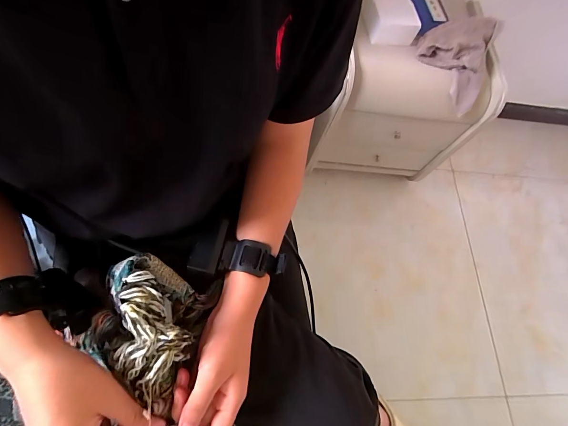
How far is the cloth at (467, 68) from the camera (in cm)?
82.1
